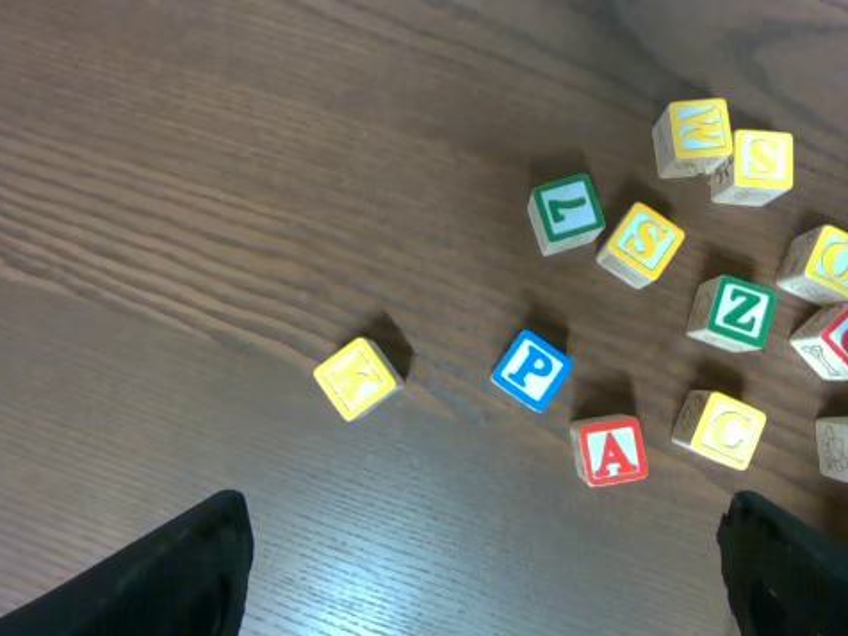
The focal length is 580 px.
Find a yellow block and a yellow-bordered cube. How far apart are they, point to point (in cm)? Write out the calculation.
Yellow block: at (357, 376), depth ~ 27.9 cm
Yellow-bordered cube: at (720, 424), depth ~ 27.8 cm
Offset in the image plane ~ 17.6 cm
Depth offset = 27.9 - 27.8 = 0.1 cm
Straight-line distance = sqrt(offset in the image plane**2 + depth offset**2) = sqrt(17.6**2 + 0.1**2) = 17.6 cm
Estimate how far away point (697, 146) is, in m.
0.292
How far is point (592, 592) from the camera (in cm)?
29.9
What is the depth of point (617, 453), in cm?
27.6
